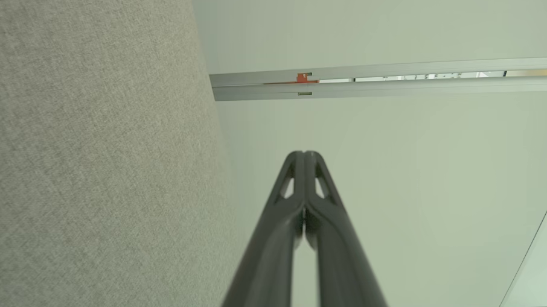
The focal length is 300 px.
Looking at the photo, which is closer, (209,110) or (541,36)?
(209,110)

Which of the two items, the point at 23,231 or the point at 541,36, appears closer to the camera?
the point at 23,231

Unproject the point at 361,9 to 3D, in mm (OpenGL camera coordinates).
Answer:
(189, 312, -608)

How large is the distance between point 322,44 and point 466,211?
68.9 cm

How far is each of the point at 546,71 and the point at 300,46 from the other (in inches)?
23.20

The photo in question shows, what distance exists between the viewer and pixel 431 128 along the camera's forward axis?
0.740m

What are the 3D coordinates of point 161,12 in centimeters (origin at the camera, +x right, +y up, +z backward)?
(-11.0, 14.0, -29.0)

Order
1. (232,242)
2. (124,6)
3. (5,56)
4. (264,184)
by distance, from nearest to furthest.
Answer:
1. (5,56)
2. (124,6)
3. (232,242)
4. (264,184)

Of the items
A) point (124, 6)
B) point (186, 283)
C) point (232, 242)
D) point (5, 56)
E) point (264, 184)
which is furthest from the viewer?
point (264, 184)

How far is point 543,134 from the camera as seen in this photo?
0.712 metres

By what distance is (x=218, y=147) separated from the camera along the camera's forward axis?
43.9 cm

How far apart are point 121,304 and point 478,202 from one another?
971 mm

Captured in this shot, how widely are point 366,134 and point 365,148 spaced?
4.3cm

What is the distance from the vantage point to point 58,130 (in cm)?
17.3

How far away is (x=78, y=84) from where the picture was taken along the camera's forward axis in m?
0.188

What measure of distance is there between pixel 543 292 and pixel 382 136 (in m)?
1.008

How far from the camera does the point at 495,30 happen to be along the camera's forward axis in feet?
1.925

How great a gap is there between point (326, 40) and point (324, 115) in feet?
0.622

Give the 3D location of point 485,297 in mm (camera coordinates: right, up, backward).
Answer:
(816, -559, -1065)

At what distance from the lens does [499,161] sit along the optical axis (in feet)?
2.525

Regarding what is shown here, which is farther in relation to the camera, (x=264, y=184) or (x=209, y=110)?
(x=264, y=184)

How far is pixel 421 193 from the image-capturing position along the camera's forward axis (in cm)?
85.4

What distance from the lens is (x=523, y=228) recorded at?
88.5 centimetres
